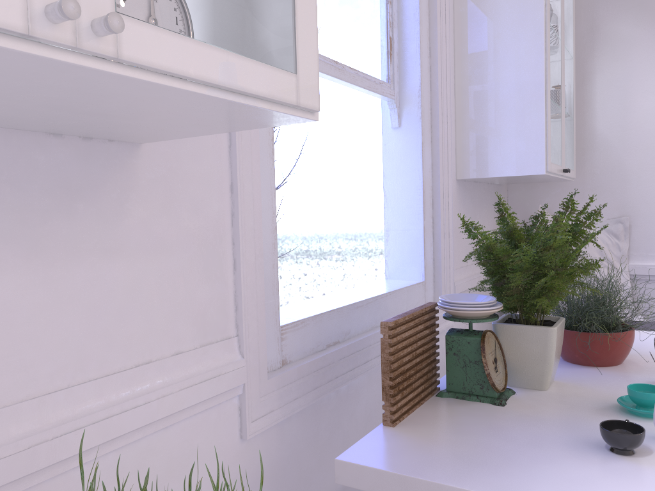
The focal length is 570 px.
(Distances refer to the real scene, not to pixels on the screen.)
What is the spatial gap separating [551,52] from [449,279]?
1073 millimetres

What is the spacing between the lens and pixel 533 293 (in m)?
1.43

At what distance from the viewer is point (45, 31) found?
467 mm

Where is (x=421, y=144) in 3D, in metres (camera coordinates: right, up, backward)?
(0.38, 0.42, -2.33)

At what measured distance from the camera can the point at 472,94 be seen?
99.3 inches

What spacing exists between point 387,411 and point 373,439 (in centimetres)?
9

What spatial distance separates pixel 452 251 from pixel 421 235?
0.75 feet

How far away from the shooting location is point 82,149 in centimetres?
94

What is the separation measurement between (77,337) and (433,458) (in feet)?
2.26

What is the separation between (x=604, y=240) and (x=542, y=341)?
193 centimetres

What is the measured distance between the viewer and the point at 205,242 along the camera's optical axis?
1195 mm

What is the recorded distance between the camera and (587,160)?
316cm

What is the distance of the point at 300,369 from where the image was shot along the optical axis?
1.50 m

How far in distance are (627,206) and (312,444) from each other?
237 centimetres

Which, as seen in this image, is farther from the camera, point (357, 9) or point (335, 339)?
point (357, 9)

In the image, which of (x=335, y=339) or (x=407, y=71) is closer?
(x=335, y=339)

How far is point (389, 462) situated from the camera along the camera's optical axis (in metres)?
1.08

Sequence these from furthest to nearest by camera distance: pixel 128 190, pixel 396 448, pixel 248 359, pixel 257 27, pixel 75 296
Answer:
pixel 248 359 > pixel 396 448 > pixel 128 190 > pixel 75 296 > pixel 257 27

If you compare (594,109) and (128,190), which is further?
(594,109)

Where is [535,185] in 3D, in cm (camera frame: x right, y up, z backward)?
(121, 35, -331)

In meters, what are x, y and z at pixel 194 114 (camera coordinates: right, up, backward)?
(-0.18, 0.18, -0.76)

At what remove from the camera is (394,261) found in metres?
2.42

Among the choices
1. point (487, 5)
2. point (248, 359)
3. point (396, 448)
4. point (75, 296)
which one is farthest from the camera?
point (487, 5)
